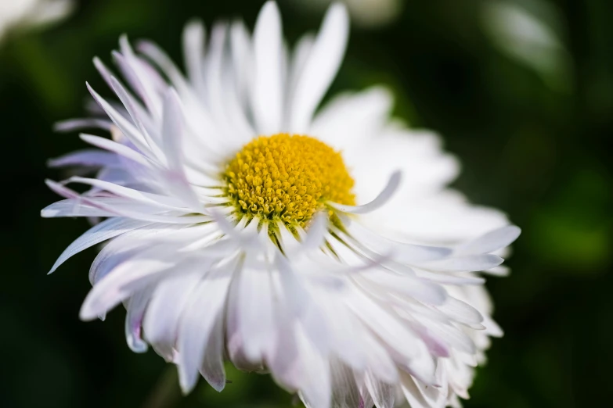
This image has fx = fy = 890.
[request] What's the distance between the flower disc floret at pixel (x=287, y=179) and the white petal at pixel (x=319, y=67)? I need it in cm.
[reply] 1.7 cm
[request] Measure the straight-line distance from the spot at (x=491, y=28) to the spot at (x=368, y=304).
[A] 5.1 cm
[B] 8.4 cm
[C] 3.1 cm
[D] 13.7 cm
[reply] A
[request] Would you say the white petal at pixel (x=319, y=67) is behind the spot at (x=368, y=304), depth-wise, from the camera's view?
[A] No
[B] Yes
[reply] B
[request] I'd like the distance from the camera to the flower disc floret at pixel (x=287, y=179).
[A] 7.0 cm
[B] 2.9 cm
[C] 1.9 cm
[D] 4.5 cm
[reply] A
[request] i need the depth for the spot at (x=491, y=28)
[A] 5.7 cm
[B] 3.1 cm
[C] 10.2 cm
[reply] C
